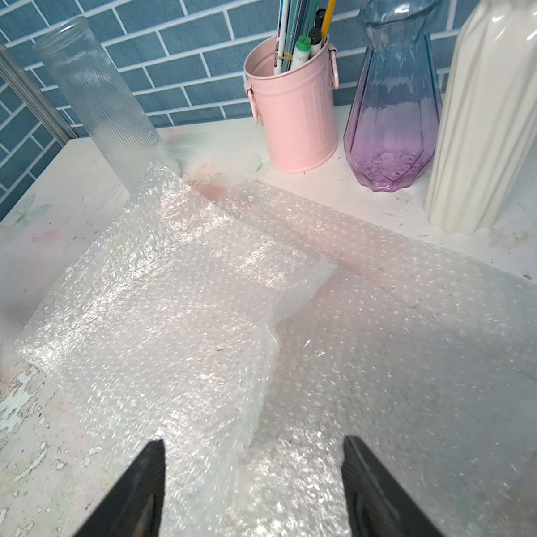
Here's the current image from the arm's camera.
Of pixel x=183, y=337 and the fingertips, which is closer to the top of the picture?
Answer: pixel x=183, y=337
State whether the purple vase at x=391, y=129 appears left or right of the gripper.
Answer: right
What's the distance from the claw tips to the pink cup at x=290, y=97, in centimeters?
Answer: 32.5 centimeters
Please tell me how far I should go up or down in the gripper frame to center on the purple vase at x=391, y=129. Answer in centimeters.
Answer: up: 7.8 centimeters
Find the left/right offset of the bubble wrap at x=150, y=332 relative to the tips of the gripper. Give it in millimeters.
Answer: left: 107 millimeters
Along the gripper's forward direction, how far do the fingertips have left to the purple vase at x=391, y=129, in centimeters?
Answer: 24.7 centimeters
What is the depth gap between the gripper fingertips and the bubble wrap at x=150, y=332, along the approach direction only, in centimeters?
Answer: 21.0 centimeters
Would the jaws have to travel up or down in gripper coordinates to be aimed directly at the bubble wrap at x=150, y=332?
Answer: down
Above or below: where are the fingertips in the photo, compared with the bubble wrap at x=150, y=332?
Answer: below
